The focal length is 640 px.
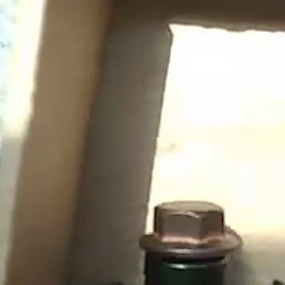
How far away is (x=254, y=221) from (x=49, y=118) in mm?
60

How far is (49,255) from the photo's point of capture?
0.132m

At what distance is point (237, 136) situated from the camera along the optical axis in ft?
0.511

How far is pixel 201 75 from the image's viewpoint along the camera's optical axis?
158mm

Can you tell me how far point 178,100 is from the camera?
158mm

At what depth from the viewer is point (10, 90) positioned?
0.109m

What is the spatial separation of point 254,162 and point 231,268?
0.026 metres

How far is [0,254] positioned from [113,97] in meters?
0.063

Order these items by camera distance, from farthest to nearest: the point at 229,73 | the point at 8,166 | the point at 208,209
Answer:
the point at 229,73
the point at 208,209
the point at 8,166

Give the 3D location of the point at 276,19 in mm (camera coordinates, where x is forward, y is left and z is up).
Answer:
(158, -33, 30)

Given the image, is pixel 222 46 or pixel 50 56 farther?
pixel 222 46

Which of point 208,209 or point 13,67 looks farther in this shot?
point 208,209

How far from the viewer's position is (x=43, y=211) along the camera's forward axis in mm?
125

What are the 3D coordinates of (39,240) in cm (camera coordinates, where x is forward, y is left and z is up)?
(12.3, 2.0, -1.9)

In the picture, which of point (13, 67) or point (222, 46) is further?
point (222, 46)

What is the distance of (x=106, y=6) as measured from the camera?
15.4 centimetres

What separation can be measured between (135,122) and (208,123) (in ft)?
0.058

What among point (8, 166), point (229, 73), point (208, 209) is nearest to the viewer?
point (8, 166)

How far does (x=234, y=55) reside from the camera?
158 millimetres

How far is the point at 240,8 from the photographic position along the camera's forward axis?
0.523 ft

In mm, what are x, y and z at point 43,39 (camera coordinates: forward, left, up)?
(112, 17, 17)

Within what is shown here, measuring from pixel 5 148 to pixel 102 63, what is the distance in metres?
0.056
